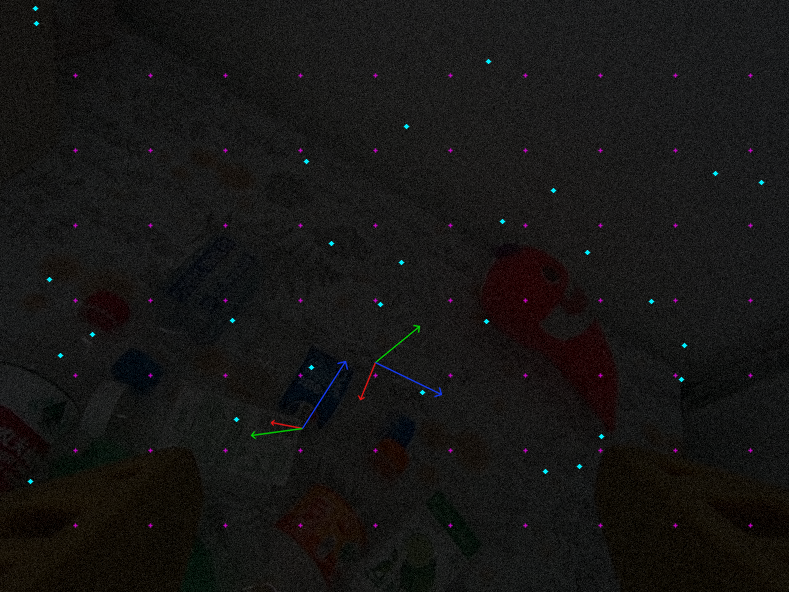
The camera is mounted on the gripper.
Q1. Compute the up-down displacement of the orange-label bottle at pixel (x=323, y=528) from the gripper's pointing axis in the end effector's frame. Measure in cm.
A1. 21 down

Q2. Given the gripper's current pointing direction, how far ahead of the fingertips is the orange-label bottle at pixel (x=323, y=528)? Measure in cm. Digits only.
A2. 15

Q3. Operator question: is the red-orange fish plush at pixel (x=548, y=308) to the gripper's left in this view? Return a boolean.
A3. False

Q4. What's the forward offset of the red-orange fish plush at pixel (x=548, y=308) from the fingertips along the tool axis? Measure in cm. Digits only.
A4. 37

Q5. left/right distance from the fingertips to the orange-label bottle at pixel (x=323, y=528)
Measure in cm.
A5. 5 left

